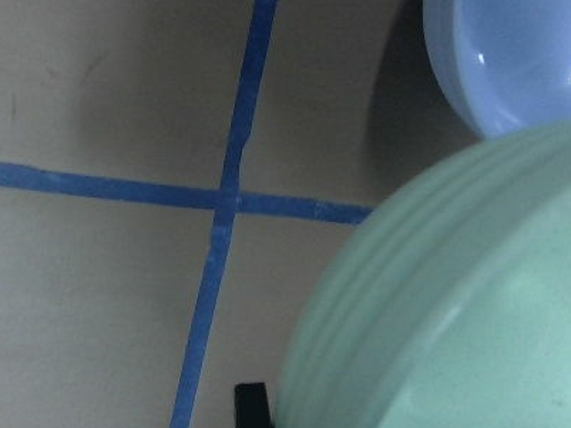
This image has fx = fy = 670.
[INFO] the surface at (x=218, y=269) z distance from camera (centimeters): 33.6
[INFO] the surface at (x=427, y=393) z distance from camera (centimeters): 18.7
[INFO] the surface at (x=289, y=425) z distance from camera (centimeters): 13.1
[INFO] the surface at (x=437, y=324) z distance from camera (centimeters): 10.8
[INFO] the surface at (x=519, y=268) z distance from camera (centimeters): 18.3
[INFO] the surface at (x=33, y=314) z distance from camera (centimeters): 31.6
